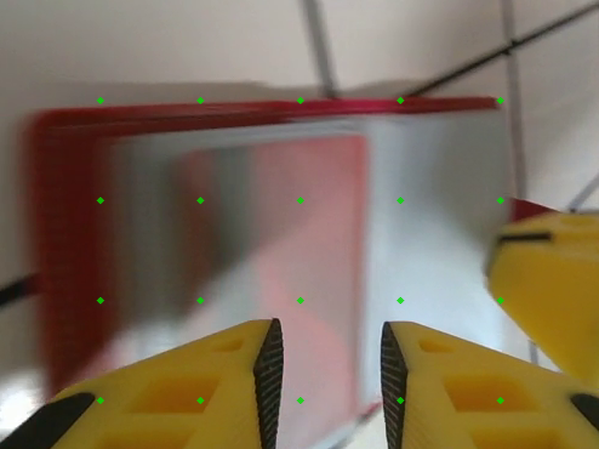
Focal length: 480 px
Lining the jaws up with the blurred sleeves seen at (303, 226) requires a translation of 0.007 m left and 0.005 m up.
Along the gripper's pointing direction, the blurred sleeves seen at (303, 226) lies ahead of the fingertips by 0.033 m.
